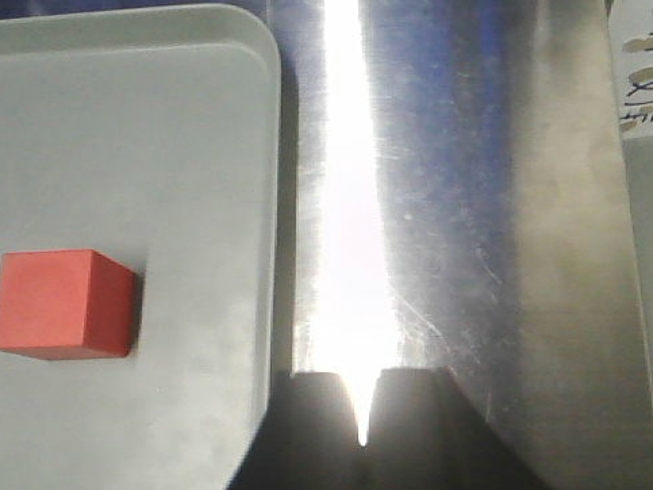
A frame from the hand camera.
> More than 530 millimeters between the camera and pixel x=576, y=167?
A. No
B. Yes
A.
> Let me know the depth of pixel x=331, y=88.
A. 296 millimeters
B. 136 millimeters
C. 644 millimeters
A.
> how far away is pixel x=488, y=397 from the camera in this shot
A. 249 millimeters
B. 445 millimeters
A.
